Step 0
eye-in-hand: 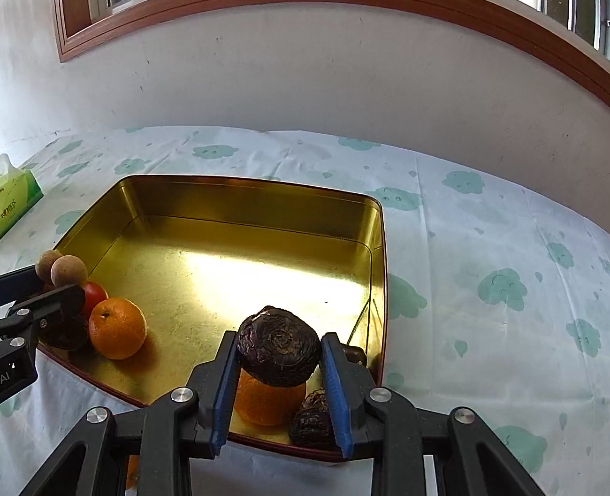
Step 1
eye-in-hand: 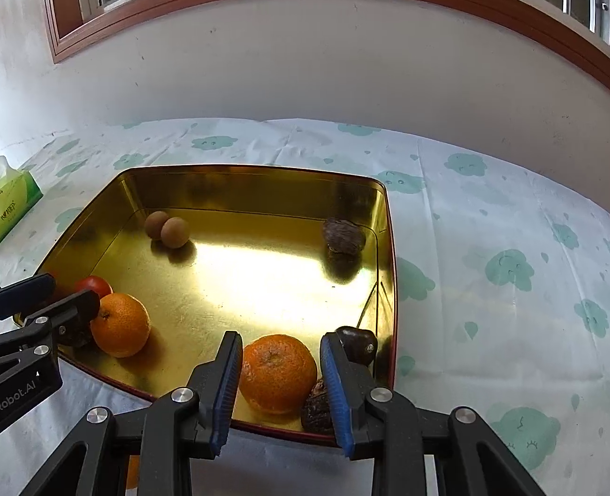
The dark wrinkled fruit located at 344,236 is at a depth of 0.207 meters.
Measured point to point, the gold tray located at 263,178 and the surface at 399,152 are 0.204 meters apart.
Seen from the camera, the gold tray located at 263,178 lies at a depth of 0.224 meters.
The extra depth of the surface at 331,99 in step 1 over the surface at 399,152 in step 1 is 0.141 meters.
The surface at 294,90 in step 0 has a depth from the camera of 0.486 meters.
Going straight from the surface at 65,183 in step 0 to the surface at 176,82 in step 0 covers 0.335 meters.
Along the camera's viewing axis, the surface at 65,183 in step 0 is 0.335 meters out.
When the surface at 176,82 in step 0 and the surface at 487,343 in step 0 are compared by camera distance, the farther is the surface at 176,82 in step 0.
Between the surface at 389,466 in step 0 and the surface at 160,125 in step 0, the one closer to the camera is the surface at 389,466 in step 0.
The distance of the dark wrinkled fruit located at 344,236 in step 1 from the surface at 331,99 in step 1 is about 0.384 meters.
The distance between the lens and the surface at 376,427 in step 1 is 0.066 meters.
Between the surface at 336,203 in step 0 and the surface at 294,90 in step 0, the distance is 0.374 meters.
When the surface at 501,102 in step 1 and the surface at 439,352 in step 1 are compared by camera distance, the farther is the surface at 501,102 in step 1.
